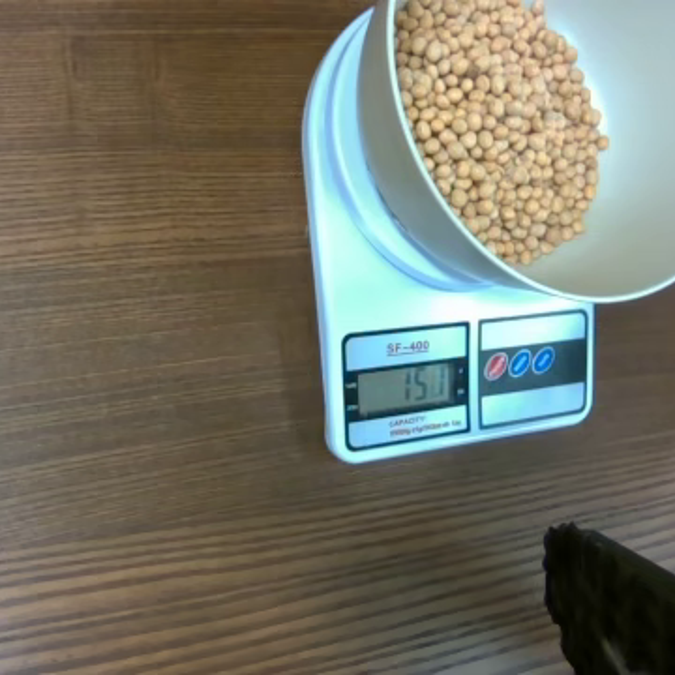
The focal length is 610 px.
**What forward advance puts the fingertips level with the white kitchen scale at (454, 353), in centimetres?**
Around 18.9 centimetres to go.

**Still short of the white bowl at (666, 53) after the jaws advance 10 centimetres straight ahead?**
Yep.

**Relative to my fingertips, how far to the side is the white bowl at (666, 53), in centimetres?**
Around 17.0 centimetres right.

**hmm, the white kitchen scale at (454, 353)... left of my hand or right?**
Confirmed: right.

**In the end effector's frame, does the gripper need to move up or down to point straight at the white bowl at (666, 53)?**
It's up.

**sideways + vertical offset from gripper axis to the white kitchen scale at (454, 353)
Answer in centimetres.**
Go 8.5 centimetres right and 6.3 centimetres down.

